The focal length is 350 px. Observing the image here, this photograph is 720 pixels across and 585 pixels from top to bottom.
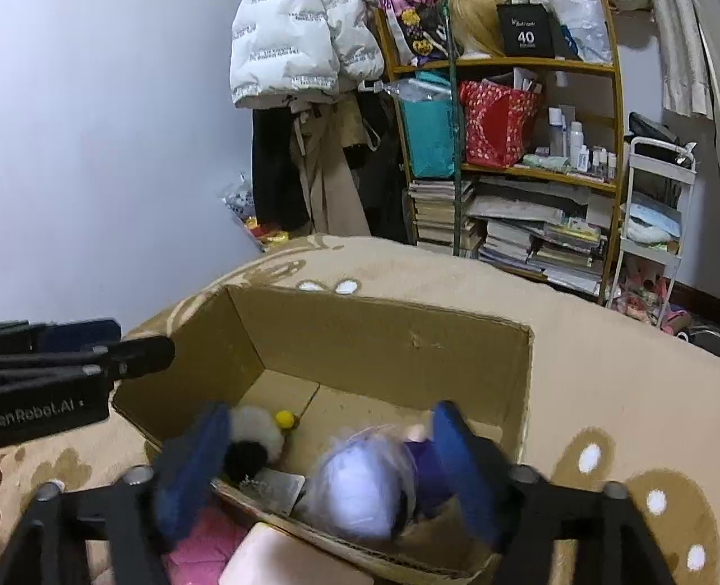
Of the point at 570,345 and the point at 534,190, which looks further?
the point at 534,190

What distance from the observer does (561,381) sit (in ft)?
0.909

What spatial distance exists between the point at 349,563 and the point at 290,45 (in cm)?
100.0

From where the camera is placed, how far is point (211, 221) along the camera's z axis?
1.231 m

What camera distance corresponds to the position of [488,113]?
832 mm

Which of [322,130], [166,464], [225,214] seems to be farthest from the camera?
[225,214]

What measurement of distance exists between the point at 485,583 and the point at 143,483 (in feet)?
0.694

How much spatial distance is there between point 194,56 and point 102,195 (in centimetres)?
62.1

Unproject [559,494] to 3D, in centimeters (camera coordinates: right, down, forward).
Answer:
(5.1, 4.8, 6.4)

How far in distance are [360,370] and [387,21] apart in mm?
1032

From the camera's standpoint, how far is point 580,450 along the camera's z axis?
0.702ft

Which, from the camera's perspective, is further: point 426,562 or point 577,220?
point 577,220

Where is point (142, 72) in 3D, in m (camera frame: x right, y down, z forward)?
(-0.742, -0.807, 0.863)

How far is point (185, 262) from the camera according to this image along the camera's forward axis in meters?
1.201

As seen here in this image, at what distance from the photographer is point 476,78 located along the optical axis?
32.91 inches

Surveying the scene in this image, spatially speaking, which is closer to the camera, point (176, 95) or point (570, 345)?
point (570, 345)

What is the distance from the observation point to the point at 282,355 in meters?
0.310

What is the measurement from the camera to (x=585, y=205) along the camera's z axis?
2.795 ft

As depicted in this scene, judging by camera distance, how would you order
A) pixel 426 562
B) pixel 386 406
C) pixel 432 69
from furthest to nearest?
pixel 432 69, pixel 386 406, pixel 426 562

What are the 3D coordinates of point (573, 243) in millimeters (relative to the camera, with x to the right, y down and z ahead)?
(636, -153, 883)

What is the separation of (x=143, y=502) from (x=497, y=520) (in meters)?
0.082

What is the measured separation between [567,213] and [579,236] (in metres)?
0.088

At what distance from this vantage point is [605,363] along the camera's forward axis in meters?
0.281
